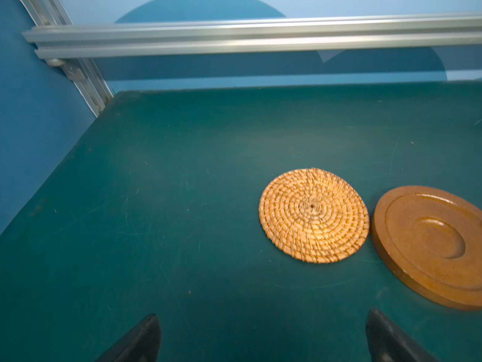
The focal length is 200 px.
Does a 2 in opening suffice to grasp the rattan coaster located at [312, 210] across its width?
Nope
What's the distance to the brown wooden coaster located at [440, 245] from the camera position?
~17.6 cm
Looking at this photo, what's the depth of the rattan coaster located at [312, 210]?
~20.1 cm
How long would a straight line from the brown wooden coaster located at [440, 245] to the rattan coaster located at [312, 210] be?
~11.0 cm
